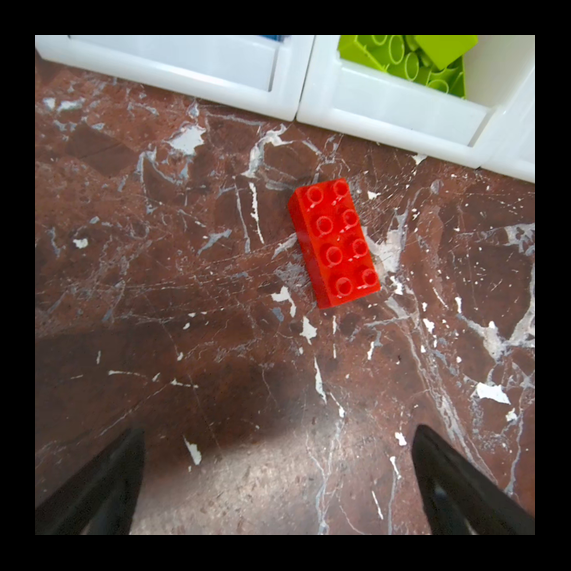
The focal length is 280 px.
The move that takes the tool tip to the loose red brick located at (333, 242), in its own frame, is 3 centimeters to the right, 4 centimeters up and 8 centimeters forward.
